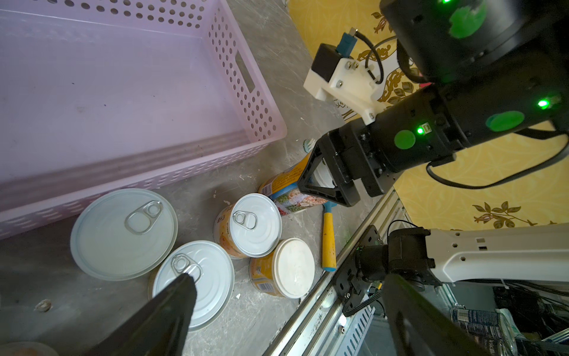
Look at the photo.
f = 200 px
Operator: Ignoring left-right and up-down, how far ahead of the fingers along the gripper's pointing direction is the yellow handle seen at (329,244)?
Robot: 21.8 centimeters
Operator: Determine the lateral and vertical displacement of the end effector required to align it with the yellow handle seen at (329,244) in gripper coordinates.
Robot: Right by 8.3 centimeters and down by 19.6 centimeters
